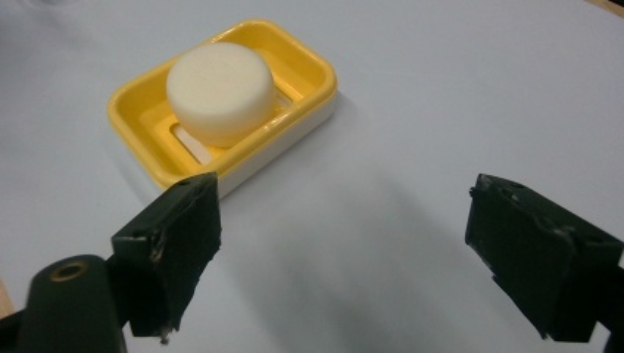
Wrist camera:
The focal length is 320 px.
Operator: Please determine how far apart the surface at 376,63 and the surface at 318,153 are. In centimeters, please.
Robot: about 10.3 cm
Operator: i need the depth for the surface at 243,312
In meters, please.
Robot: about 0.171 m
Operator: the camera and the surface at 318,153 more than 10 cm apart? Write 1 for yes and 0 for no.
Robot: 1
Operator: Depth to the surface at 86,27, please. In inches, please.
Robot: about 11.1 in
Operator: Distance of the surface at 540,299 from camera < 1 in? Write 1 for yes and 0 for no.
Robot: 0
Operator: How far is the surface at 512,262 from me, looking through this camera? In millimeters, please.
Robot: about 76 mm
